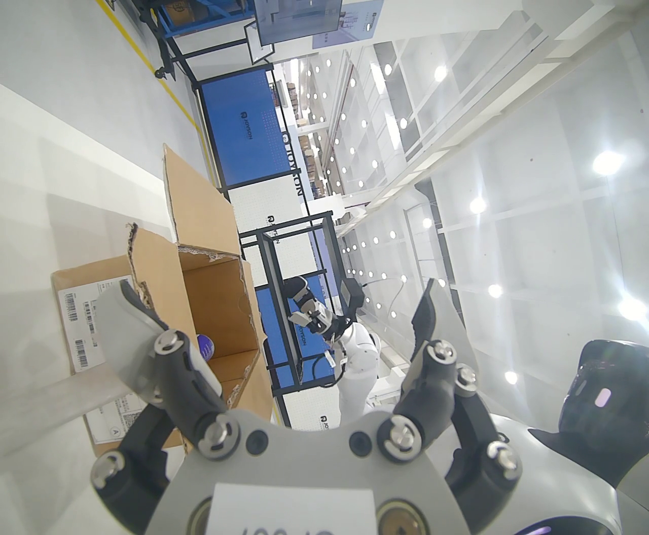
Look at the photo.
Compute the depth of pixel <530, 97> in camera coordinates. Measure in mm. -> 3168 millimetres
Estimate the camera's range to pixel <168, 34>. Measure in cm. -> 232.4 centimetres
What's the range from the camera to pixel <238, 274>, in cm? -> 57.1 centimetres
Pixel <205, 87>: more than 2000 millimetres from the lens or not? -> yes
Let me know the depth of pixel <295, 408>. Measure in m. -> 3.515 metres
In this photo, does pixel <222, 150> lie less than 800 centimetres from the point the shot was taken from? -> yes
